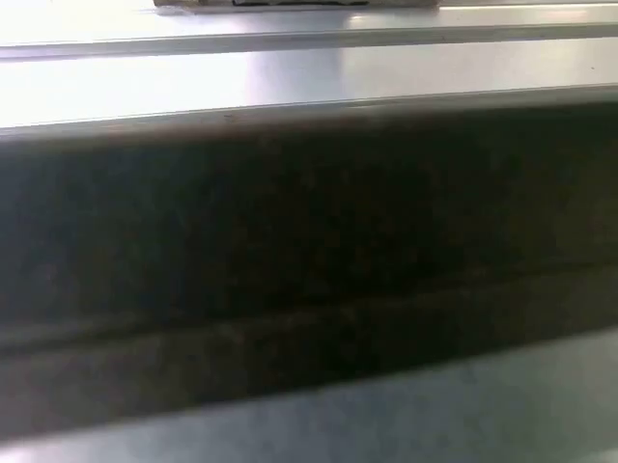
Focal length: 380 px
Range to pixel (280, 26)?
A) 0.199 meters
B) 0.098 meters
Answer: A
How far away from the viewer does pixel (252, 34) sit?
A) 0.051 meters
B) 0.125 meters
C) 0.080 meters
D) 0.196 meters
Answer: D
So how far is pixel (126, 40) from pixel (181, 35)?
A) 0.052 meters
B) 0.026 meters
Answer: B
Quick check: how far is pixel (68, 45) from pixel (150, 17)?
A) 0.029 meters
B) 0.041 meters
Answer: B
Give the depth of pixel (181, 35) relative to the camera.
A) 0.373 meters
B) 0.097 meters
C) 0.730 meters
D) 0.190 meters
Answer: D
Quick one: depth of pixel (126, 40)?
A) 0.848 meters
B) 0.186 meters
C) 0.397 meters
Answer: B
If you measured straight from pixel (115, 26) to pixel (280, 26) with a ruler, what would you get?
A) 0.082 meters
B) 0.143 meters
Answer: A
